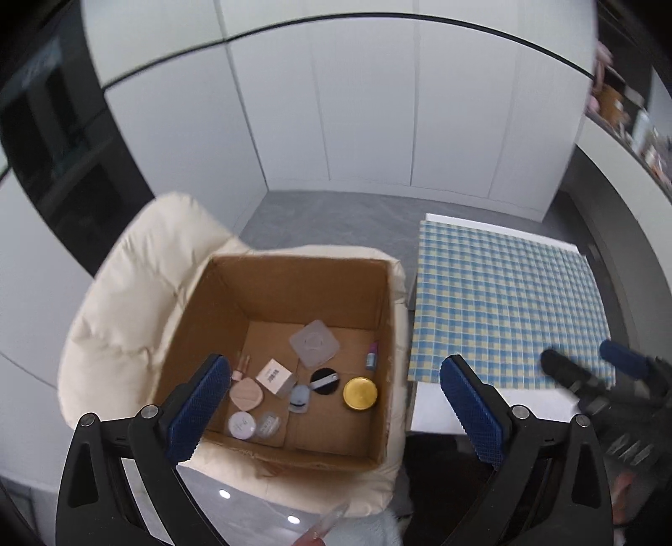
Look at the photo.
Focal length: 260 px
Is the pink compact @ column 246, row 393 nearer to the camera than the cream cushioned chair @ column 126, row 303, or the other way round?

cream cushioned chair

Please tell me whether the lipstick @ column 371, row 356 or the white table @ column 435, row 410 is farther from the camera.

lipstick

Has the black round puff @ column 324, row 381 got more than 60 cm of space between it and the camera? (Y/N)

N.

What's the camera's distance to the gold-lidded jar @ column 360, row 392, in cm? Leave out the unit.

39.7

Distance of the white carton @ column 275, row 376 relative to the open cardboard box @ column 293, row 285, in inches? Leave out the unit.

6.5

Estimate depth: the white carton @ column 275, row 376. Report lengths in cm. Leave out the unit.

43.4

